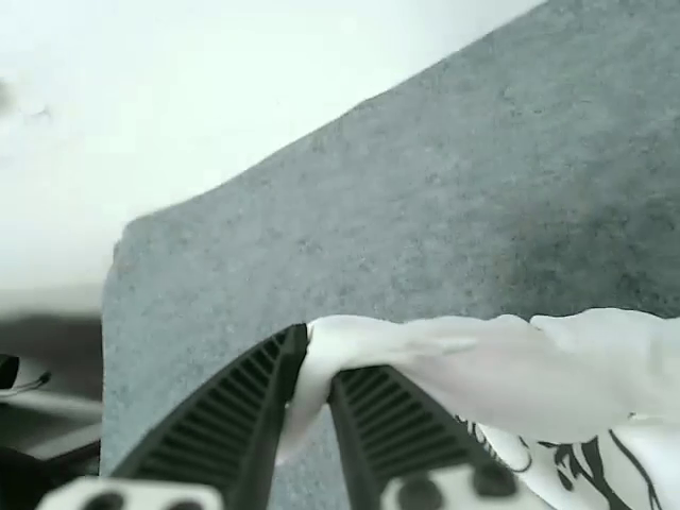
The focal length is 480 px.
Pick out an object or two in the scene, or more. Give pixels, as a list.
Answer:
- white shirt [478,357]

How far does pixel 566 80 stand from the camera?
0.39 metres

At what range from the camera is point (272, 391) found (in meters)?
0.10

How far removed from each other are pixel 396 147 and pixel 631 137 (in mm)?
191

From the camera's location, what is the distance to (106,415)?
526 millimetres

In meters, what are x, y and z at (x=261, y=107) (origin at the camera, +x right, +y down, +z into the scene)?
(-0.078, -0.151, 0.491)

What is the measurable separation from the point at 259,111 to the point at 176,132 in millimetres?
91

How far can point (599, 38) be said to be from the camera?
39.3cm

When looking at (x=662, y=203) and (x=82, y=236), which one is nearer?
(x=662, y=203)

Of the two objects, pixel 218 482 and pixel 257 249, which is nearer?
pixel 218 482

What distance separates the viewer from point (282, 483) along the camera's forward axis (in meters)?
0.40

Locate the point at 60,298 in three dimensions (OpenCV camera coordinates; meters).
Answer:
(-0.429, 0.065, 0.742)

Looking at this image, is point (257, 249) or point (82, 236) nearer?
point (257, 249)

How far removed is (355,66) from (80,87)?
0.26 m

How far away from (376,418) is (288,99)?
435mm

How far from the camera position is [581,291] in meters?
0.33

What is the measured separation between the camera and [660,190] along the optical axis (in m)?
0.33

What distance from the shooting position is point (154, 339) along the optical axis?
532 mm
